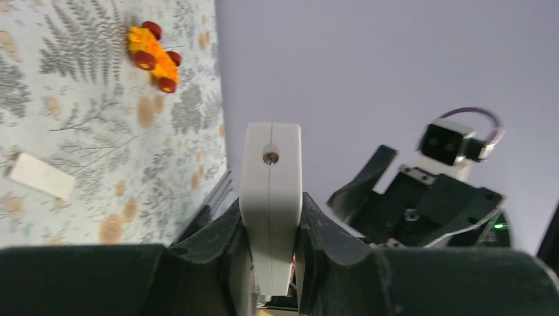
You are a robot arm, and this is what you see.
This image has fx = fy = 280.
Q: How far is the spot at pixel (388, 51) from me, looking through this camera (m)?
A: 0.709
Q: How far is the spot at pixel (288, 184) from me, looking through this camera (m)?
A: 0.093
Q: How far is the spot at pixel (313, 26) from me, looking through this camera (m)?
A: 0.710
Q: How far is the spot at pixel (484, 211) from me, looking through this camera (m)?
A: 0.247
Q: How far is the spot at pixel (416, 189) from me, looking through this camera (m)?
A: 0.310
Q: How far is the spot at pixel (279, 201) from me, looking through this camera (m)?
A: 0.092
